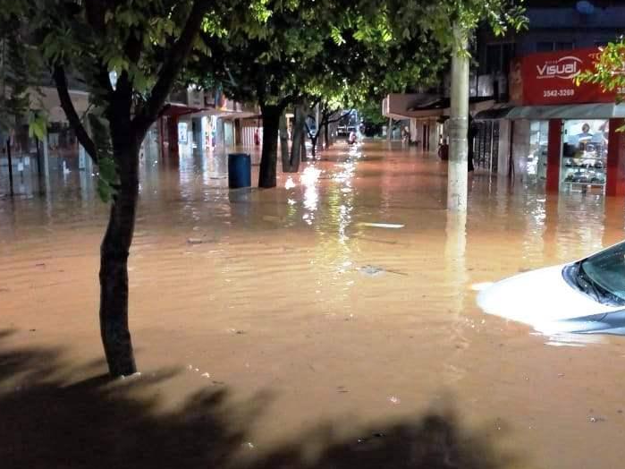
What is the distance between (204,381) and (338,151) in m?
47.2

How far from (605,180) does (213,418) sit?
17402 mm

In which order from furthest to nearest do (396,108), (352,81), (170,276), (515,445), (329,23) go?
(396,108) > (352,81) > (170,276) > (329,23) > (515,445)

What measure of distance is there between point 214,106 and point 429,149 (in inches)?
747

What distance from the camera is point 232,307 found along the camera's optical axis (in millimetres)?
8043

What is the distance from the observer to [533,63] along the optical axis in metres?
20.7

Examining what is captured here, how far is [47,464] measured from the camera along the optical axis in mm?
4461

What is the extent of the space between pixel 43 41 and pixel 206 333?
342cm

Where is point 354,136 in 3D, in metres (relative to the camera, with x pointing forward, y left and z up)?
(70.62, -3.96, 9.19)

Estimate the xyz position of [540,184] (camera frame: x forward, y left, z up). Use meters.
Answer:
(22.61, -6.93, 1.51)

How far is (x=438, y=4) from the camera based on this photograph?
5933 millimetres

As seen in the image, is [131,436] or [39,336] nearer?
[131,436]

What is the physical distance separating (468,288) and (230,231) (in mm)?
5674

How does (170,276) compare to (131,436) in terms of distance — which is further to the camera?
(170,276)

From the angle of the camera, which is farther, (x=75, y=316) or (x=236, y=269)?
(x=236, y=269)

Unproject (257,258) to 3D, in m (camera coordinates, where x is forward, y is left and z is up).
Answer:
(10.79, 0.79, -0.34)

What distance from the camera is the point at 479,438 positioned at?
4690 millimetres

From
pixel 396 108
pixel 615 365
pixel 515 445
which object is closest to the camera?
pixel 515 445

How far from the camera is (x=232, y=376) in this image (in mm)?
5889

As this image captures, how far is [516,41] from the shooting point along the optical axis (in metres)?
35.5

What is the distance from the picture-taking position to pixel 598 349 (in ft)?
20.0

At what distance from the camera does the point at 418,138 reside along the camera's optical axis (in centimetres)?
6895

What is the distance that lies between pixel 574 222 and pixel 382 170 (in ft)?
54.8
